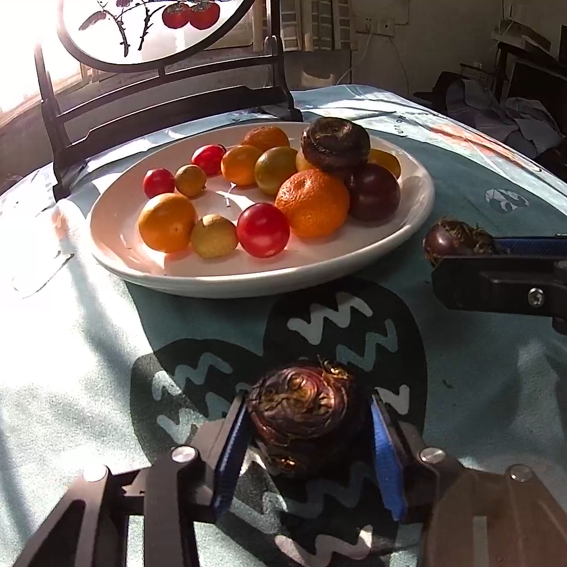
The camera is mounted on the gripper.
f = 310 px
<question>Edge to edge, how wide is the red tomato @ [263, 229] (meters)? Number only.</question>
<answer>0.03</answer>
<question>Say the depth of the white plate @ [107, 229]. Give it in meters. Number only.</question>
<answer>0.18</answer>
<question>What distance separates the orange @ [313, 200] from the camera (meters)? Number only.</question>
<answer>0.16</answer>
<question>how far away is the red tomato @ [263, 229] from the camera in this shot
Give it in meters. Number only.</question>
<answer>0.16</answer>
